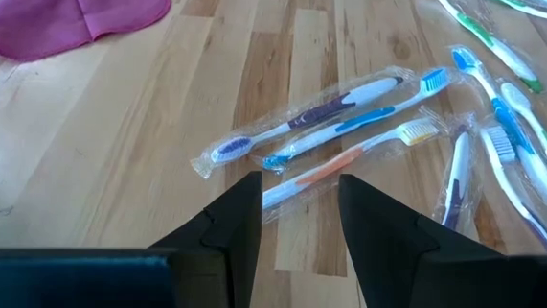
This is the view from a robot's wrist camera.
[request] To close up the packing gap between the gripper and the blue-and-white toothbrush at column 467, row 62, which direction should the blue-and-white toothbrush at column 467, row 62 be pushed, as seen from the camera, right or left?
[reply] left
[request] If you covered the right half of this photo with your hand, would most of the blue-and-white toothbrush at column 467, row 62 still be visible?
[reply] no
